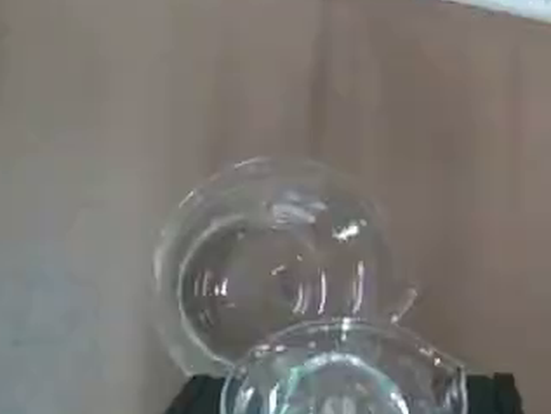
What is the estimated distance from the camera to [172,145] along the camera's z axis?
0.314m

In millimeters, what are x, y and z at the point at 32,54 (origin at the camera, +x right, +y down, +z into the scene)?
(-105, -67, 314)

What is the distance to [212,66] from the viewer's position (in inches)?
12.66

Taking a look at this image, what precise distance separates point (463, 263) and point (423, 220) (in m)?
0.029

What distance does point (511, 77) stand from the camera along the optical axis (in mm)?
338

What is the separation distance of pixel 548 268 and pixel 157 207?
0.191 m

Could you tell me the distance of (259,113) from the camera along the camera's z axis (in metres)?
0.321

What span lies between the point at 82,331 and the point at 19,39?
0.130 metres

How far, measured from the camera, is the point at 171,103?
1.040 ft

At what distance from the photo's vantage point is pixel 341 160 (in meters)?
0.321

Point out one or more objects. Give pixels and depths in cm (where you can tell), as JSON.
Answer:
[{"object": "brown table", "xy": [40, 115], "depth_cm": 31.0}, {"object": "beaker", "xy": [275, 265]}, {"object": "graduated cylinder", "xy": [331, 397]}]

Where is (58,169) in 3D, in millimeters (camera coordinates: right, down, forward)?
(-91, -16, 307)

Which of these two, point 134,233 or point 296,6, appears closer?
point 134,233

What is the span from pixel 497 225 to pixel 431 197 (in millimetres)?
37

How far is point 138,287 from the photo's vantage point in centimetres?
30.3

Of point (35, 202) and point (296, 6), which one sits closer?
point (35, 202)

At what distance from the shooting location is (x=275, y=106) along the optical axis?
0.322 metres
